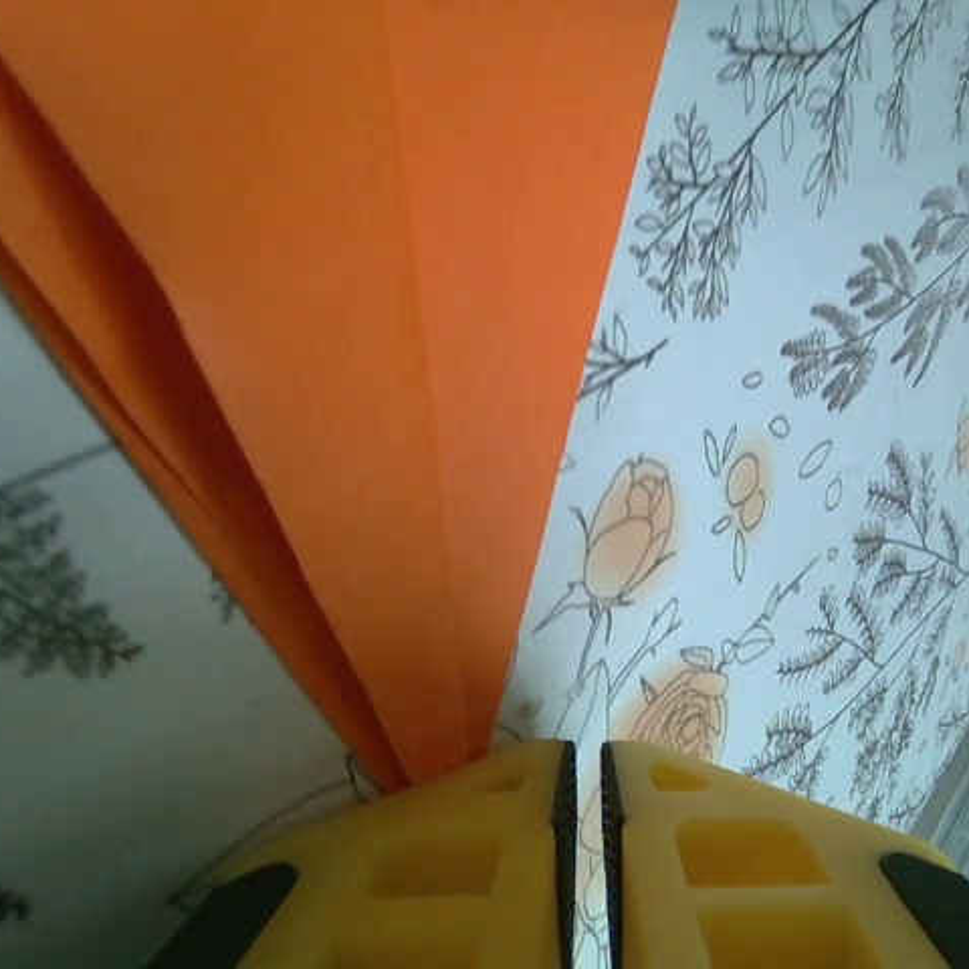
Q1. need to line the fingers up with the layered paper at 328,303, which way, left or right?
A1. left

